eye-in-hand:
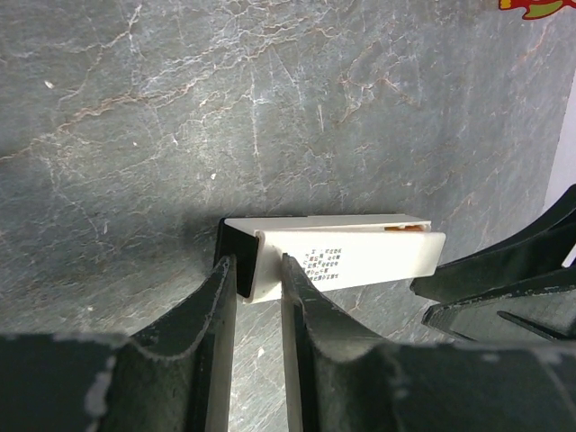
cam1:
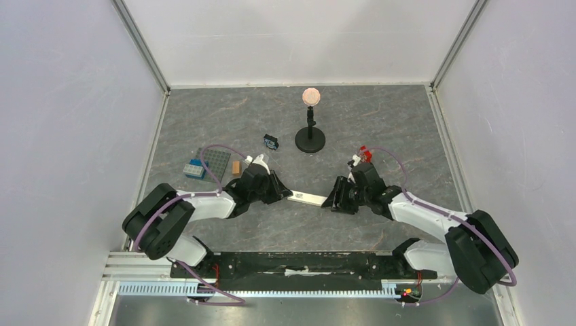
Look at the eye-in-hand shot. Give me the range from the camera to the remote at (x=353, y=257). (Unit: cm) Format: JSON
{"result_cm": 18.3}

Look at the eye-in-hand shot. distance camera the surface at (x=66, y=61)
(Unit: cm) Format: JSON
{"result_cm": 10.3}

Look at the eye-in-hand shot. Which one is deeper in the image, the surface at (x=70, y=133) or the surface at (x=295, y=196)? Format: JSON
{"result": "surface at (x=295, y=196)"}

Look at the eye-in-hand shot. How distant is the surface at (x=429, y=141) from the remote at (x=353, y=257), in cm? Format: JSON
{"result_cm": 13.0}

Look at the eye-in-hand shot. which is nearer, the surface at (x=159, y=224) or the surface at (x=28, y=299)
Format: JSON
{"result": "surface at (x=28, y=299)"}

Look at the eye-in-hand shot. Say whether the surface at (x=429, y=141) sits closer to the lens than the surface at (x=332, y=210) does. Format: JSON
{"result": false}

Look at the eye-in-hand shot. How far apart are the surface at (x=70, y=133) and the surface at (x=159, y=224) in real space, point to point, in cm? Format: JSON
{"result_cm": 4.2}

